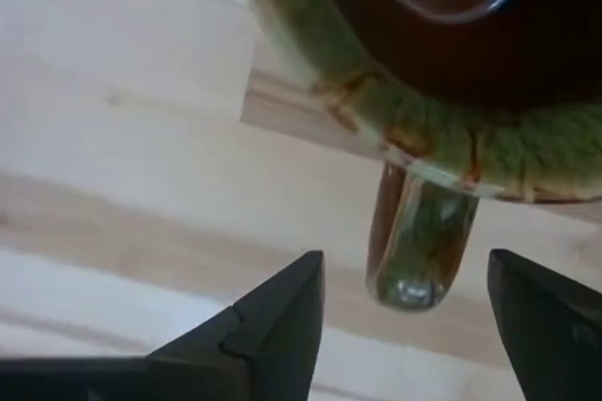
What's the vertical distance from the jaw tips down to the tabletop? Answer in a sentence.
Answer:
The fingertips are 8.7 centimetres off the tabletop.
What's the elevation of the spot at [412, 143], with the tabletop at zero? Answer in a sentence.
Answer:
Measured up from the tabletop, the spot at [412, 143] is at 11.4 centimetres.
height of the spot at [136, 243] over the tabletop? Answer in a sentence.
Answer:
Relative to the tabletop, the height of the spot at [136, 243] is 0.0 centimetres.
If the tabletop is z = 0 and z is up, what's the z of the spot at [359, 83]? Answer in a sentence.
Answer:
The spot at [359, 83] is 11.1 centimetres above the tabletop.
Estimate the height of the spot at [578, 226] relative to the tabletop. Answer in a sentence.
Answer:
Measured up from the tabletop, the spot at [578, 226] is at 0.0 centimetres.
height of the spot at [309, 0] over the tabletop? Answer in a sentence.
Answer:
The spot at [309, 0] is 10.8 centimetres above the tabletop.
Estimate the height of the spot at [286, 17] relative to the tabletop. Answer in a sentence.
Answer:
Relative to the tabletop, the height of the spot at [286, 17] is 11.3 centimetres.
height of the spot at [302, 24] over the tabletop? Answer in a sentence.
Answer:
Relative to the tabletop, the height of the spot at [302, 24] is 11.2 centimetres.
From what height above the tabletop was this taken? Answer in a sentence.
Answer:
The lens's height over the tabletop is 18.0 centimetres.
